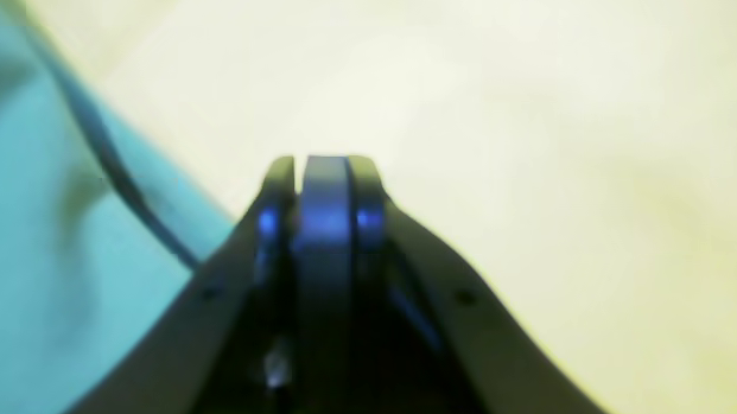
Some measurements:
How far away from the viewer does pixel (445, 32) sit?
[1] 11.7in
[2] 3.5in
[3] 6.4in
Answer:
[3]
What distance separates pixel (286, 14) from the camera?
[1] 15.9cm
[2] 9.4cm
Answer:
[1]
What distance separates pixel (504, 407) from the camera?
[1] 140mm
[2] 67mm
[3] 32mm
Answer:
[2]
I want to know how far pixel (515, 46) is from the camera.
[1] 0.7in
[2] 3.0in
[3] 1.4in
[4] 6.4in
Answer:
[4]
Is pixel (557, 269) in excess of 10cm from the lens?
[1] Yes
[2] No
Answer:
[1]
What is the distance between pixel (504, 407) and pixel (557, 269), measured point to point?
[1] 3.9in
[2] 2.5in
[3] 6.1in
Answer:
[1]
